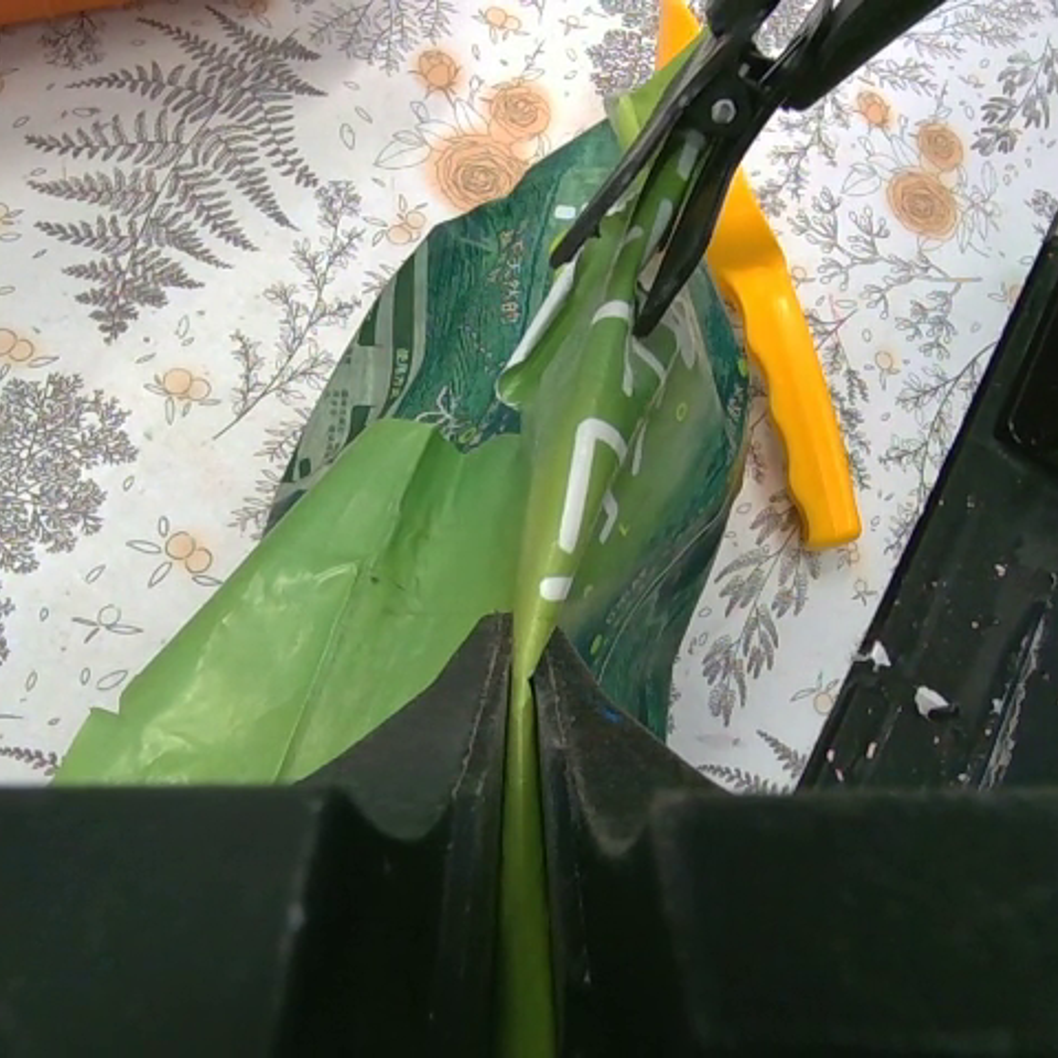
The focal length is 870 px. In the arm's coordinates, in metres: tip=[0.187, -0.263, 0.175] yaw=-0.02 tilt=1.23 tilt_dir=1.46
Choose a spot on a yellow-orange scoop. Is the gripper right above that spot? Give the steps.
Yellow-orange scoop: pixel (748, 263)
Where the gripper would land: (523, 641)
Gap right in the image ≈ 0.114 m
Gap up in the image ≈ 0.178 m
Image right, in the arm's axes = (cos(yaw), sin(yaw)) = (cos(-0.02), sin(-0.02)) = (1.000, -0.020)
Image up, in the arm's axes = (-sin(yaw), cos(yaw)) = (0.020, 1.000)
Move = gap right · image right + gap up · image up = 0.114 · (1.000, -0.020) + 0.178 · (0.020, 1.000) = (0.118, 0.176) m
Goal = tip + move = (0.187, -0.263) + (0.118, 0.176) = (0.305, -0.087) m
Length of the move = √(0.118² + 0.176²) = 0.212 m
Lined up (within 0.02 m)? 0.212 ≥ 0.02, so no
